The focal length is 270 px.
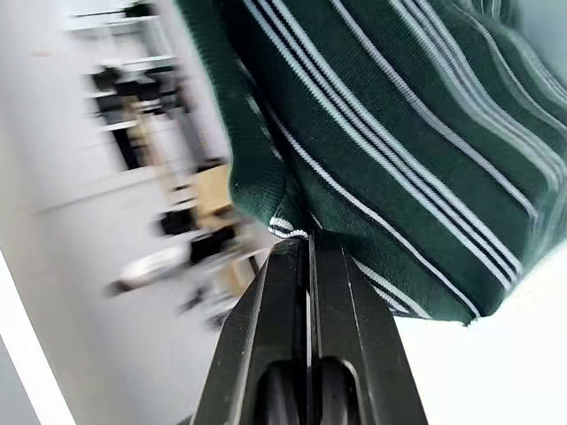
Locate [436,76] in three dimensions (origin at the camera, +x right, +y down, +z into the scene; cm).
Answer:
(5.4, -5.7, 10.2)

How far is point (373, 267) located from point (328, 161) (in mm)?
43

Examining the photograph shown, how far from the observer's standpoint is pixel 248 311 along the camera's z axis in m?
0.061

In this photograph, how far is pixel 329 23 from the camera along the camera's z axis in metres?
0.093

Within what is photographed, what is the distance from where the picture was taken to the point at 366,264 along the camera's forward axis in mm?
100

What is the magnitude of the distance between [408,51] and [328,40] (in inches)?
1.21

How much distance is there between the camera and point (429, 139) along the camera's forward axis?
4.00 inches

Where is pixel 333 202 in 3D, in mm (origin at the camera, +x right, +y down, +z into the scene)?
(15, -9, 97)

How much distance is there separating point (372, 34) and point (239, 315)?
0.341 feet

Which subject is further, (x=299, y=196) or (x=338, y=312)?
(x=299, y=196)

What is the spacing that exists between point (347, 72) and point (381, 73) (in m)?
0.013

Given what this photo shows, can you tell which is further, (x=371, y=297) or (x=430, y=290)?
(x=430, y=290)

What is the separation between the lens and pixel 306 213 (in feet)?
0.323

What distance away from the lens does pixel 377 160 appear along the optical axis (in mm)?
98

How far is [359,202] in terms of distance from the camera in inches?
3.78

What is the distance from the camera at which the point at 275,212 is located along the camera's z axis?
0.093 metres

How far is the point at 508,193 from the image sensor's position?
10.2cm

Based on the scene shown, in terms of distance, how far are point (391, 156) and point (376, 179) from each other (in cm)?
1.0

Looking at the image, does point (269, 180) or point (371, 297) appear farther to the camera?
point (269, 180)

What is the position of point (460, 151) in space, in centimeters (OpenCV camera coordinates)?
(6.4, -2.9, 10.3)
